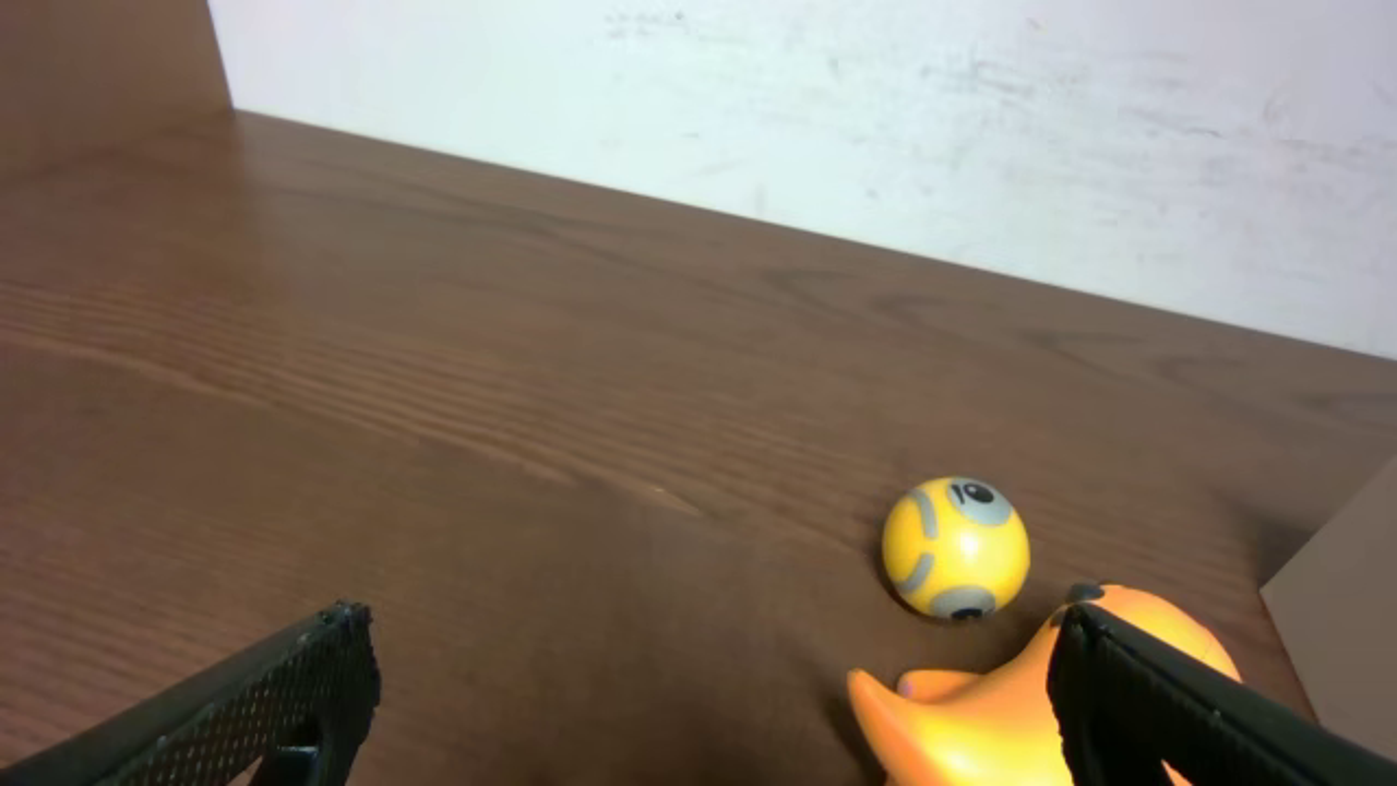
To fit around the yellow ball seen at 952,531, the fingers should spread 56 mm.
The distance between the lens and the orange-yellow toy seen at 963,732 is 201 mm.
The distance of the orange-yellow toy seen at 963,732 from the yellow ball seen at 952,531 is about 87 mm.
